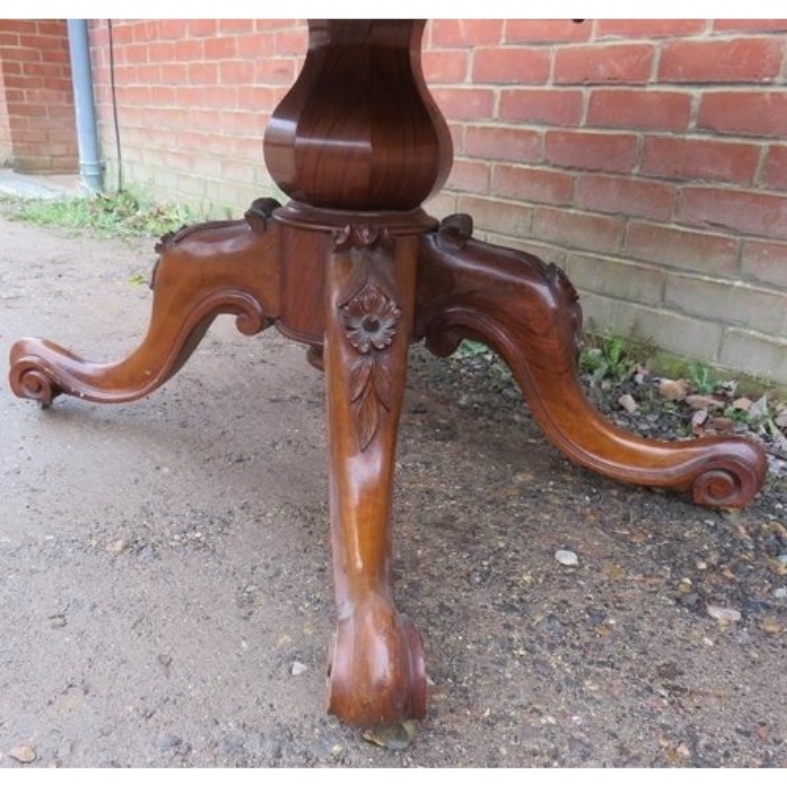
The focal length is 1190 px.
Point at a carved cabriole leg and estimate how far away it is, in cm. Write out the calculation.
Pixel: (367, 474)
Edges: (367, 233), (372, 724)
Apparent size = sqrt((372 - 367)**2 + (724 - 233)**2) = 491 px
Actual size ~ 45.0 cm
Distance = focal length * actual size / apparent size = 1190 * 45.0 / 491 = 109.1 cm
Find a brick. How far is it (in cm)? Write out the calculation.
Pixel: (655, 326)
Edges: (583, 304), (718, 345)
Apparent size = sqrt((718 - 583)**2 + (345 - 304)**2) = 141 px
Actual size ~ 19.1 cm
Distance = focal length * actual size / apparent size = 1190 * 19.1 / 141 = 161.2 cm
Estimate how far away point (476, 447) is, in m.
1.417
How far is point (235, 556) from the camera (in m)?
1.187
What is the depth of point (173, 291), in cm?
130.9
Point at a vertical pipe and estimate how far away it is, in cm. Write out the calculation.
Pixel: (84, 106)
Edges: (76, 19), (92, 192)
Apparent size = sqrt((92 - 76)**2 + (192 - 19)**2) = 174 px
Actual size ~ 45.5 cm
Distance = focal length * actual size / apparent size = 1190 * 45.5 / 174 = 311.2 cm
